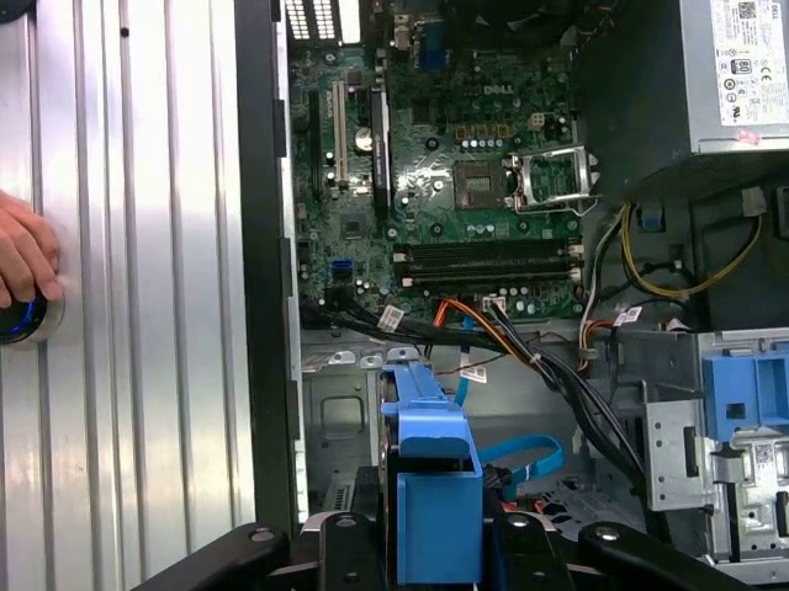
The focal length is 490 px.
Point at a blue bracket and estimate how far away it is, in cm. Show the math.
Pixel: (439, 504)
Edge pixels: (397, 477), (481, 470)
Span in the image = sqrt((481 - 397)**2 + (477 - 470)**2) = 84 px
Actual span ~ 2.1 cm
Depth = focal length * actual span / span in the image = 490 * 2.1 / 84 = 12.2 cm
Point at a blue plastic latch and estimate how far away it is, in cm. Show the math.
Pixel: (746, 388)
Edge pixels: (745, 357), (749, 428)
Span in the image = sqrt((749 - 745)**2 + (428 - 357)**2) = 71 px
Actual span ~ 4.0 cm
Depth = focal length * actual span / span in the image = 490 * 4.0 / 71 = 27.6 cm
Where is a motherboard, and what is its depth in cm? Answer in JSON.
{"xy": [407, 136], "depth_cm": 42.3}
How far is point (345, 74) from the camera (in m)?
0.422
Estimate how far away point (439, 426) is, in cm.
12.5
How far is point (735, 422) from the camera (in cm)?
26.7
